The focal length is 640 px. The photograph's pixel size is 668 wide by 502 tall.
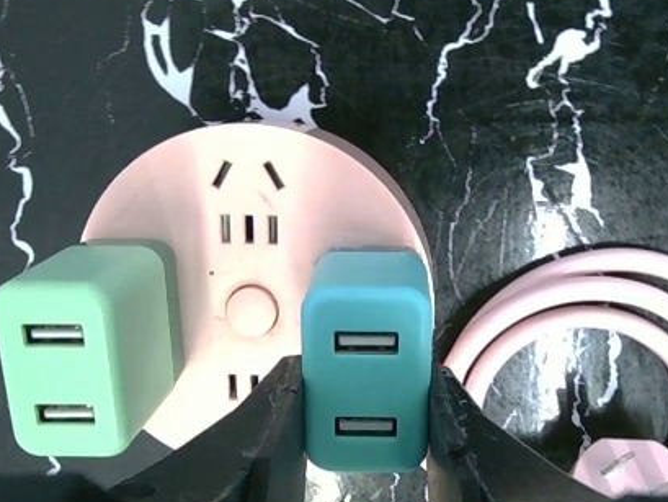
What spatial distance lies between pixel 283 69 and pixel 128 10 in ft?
0.156

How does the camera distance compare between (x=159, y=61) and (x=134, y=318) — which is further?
(x=159, y=61)

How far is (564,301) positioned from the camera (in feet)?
0.617

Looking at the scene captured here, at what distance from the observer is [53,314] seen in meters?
0.133

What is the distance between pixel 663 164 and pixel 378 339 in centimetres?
11.6

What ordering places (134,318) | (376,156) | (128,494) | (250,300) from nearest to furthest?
(128,494) → (134,318) → (250,300) → (376,156)

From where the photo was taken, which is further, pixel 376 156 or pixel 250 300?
pixel 376 156

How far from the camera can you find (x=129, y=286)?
14.3cm

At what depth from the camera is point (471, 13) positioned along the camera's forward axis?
0.181m

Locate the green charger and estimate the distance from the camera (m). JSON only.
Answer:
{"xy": [80, 362], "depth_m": 0.135}

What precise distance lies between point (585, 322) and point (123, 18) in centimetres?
16.4

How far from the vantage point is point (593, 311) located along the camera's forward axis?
189 mm

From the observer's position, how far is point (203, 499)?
6.8cm

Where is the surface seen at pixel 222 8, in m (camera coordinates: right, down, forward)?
(-0.031, -0.069, 0.189)

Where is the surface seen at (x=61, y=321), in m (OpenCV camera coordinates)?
(-0.056, 0.015, 0.133)

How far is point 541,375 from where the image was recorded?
0.654ft

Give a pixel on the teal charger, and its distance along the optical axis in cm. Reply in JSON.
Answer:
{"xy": [366, 354], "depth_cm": 12.2}

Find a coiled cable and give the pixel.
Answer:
(637, 370)

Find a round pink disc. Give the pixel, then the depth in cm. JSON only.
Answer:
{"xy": [253, 175], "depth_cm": 16.1}

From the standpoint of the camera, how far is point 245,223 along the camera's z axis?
164 millimetres

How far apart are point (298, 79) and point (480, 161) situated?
5.9 centimetres
